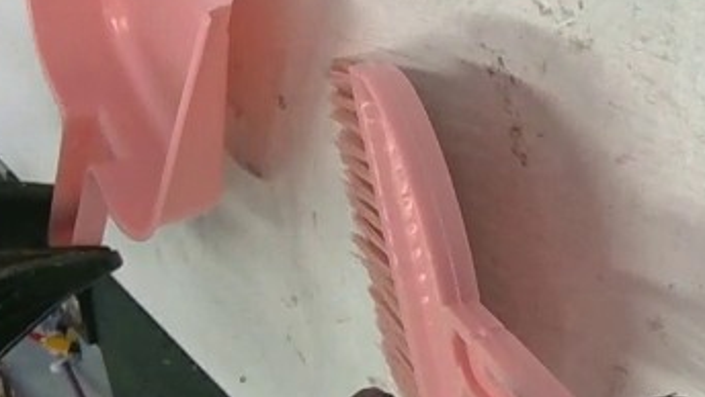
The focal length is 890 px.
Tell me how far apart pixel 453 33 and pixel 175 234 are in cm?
26.2

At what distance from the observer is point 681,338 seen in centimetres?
20.0

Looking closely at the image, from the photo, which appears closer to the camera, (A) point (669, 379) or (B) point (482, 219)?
(A) point (669, 379)

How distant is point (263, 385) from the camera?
0.439 m

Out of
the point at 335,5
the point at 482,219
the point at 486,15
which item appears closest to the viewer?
the point at 486,15

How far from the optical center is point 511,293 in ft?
0.824

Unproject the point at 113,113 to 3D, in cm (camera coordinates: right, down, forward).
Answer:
(-9.2, -3.3, 38.8)

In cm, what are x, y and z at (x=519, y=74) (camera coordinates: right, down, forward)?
(4.2, -3.1, 22.3)

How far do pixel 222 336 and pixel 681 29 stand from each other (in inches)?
12.99

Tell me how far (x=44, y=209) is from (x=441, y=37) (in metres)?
0.238

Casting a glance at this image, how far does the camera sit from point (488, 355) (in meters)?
0.164

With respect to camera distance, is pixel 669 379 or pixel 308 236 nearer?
pixel 669 379

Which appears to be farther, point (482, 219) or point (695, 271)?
point (482, 219)

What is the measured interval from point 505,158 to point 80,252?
234mm

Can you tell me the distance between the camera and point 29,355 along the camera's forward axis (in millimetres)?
916

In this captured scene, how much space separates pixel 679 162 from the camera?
187 mm

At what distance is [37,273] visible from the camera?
398 mm

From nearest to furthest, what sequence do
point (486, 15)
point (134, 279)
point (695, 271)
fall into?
point (695, 271) < point (486, 15) < point (134, 279)

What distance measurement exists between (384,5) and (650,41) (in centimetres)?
9.6

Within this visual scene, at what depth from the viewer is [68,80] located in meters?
0.394

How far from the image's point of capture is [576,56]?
0.205m

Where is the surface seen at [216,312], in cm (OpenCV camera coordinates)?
(-6.5, 5.7, 45.9)

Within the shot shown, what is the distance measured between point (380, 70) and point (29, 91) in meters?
0.425
